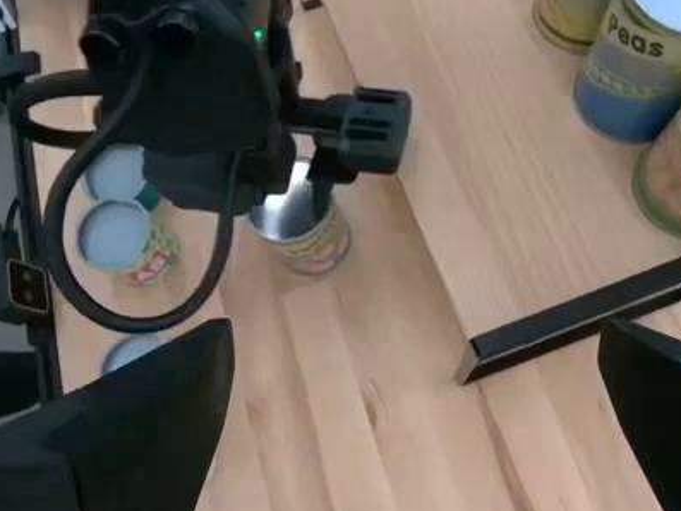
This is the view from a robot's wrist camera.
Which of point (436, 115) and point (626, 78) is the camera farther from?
Point (436, 115) is deeper.

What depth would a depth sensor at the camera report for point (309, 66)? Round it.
Estimated at 21 in.

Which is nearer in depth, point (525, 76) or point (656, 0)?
Point (656, 0) is closer.

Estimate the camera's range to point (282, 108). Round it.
Point (282, 108) sits about 12 in away.

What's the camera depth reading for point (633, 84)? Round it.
Point (633, 84) sits about 11 in away.

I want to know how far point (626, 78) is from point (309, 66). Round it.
roughly 13 in

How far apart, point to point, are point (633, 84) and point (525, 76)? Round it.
3 in or so.

